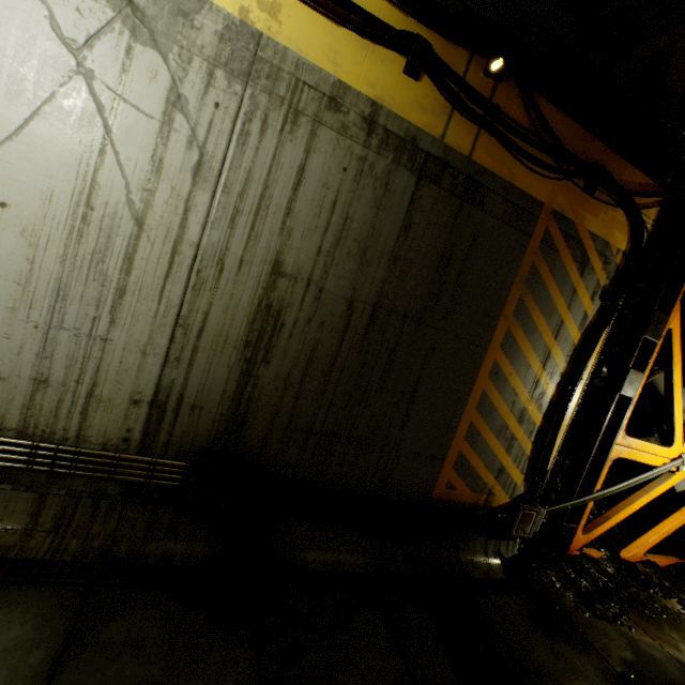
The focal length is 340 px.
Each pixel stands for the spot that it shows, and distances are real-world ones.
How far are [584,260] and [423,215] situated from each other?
2787mm

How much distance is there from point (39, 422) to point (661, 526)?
36.3 feet

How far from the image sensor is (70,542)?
3.43m

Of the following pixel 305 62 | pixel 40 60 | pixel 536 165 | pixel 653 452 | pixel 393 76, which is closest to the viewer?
pixel 40 60

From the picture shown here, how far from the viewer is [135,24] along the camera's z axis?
9.75ft

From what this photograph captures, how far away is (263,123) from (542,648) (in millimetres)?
6836

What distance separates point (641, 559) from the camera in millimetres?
7207

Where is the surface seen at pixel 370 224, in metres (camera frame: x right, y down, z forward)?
(0.33, -1.37, 3.96)

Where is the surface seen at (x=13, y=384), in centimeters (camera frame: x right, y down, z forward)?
(-309, 40, 321)

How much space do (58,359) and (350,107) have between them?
3.89 m

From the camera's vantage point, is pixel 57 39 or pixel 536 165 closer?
pixel 57 39

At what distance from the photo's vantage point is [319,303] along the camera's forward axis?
3963mm

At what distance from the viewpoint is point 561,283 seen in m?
5.01

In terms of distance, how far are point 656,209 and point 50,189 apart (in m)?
7.82

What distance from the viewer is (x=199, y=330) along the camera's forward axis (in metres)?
3.62

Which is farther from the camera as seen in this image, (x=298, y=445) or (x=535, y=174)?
(x=535, y=174)

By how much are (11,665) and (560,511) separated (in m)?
7.08

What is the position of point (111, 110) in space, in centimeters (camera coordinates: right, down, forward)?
(-205, -206, 304)

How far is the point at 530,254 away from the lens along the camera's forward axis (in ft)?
15.6

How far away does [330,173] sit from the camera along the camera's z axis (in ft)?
12.2

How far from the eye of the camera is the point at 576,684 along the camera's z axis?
388 centimetres

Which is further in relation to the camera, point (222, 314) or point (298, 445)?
point (298, 445)

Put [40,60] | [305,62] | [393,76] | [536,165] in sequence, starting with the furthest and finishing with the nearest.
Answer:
[536,165]
[393,76]
[305,62]
[40,60]
